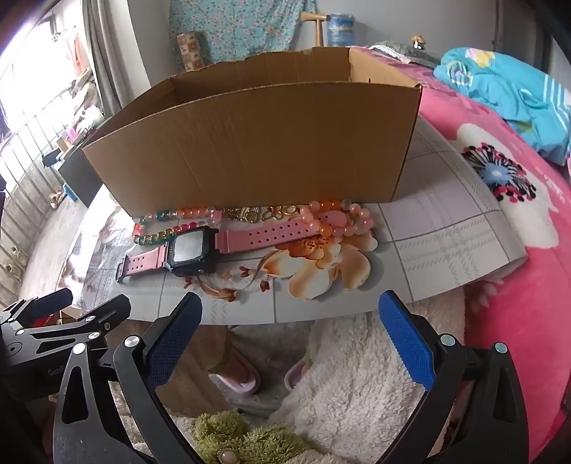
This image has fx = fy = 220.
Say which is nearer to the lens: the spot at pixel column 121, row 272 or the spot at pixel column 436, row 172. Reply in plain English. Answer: Of the spot at pixel column 121, row 272 and the spot at pixel column 436, row 172, the one in front from the camera's view is the spot at pixel column 121, row 272.
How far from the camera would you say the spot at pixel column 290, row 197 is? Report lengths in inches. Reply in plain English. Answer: In this image, the depth of the spot at pixel column 290, row 197 is roughly 6.8 in.
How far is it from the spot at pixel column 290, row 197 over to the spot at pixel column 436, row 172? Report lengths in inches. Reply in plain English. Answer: The direct distance between the spot at pixel column 290, row 197 and the spot at pixel column 436, row 172 works out to 6.0 in.
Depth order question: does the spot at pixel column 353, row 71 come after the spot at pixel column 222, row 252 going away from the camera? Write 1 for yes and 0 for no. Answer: 1
